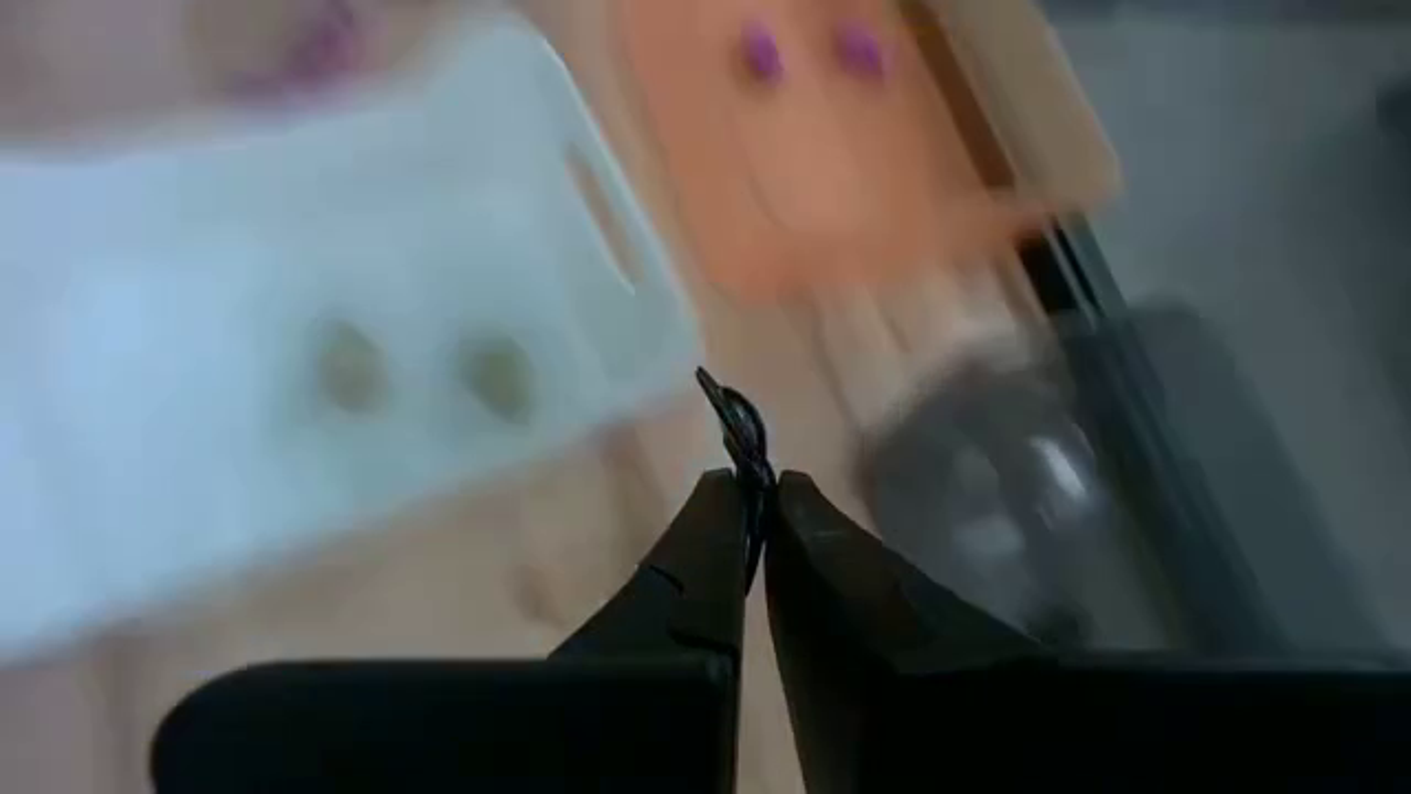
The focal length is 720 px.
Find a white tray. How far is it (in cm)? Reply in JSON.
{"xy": [384, 217], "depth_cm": 27.7}
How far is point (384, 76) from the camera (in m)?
0.302
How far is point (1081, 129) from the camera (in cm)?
32.8
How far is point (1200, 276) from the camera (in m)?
1.657
